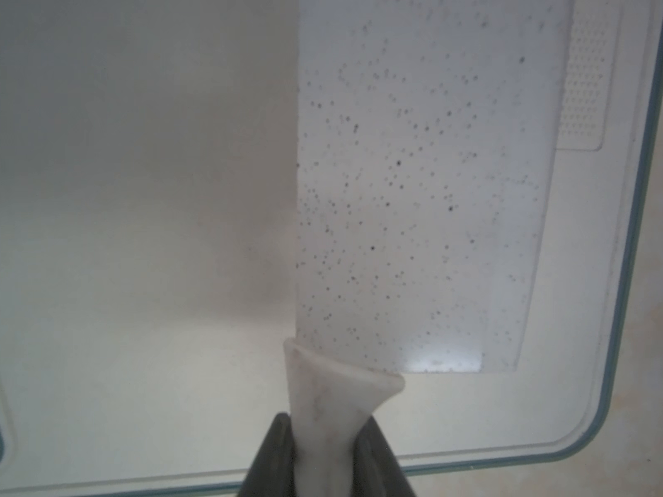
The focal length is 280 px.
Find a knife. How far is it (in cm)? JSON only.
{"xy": [404, 193], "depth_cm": 8.0}
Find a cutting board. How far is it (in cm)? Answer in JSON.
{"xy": [81, 216], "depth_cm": 13.1}
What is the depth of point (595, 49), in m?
0.149
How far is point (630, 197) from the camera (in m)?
0.164
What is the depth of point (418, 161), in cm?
7.8
